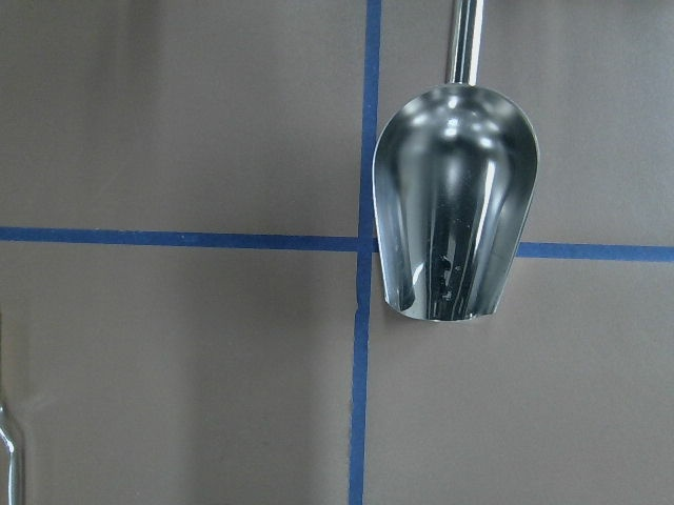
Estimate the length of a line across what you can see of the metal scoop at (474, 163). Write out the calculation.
Actual size: about 9.5 cm
Endpoints: (377, 145), (534, 175)
Size in the image = sqrt((534 - 377)^2 + (175 - 145)^2) = 160 px
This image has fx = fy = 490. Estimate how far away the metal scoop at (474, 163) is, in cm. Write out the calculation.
Depth = focal length * actual size / size in the image = 490 * 9.5 / 160 = 29.1 cm
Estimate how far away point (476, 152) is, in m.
0.291
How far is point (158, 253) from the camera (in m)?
0.341
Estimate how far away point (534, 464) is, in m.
0.324
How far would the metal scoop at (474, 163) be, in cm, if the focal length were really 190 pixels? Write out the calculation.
Depth = focal length * actual size / size in the image = 190 * 9.5 / 160 = 11.3 cm
